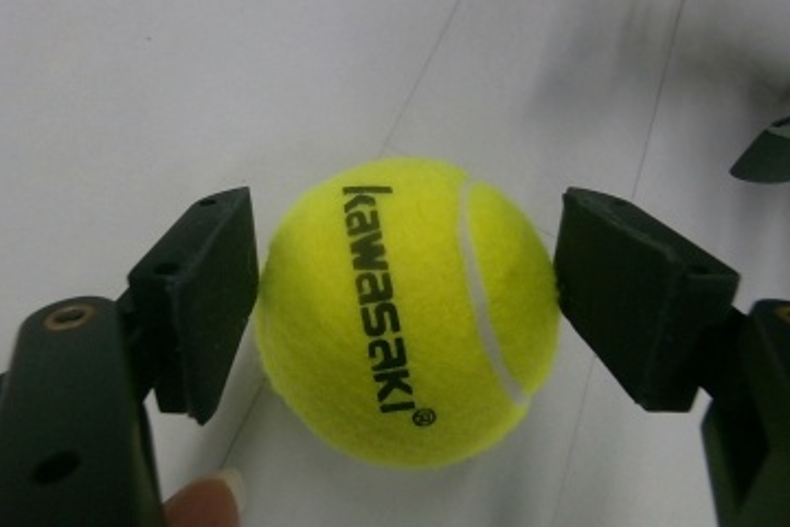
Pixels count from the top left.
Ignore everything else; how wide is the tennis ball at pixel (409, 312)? 60 mm.
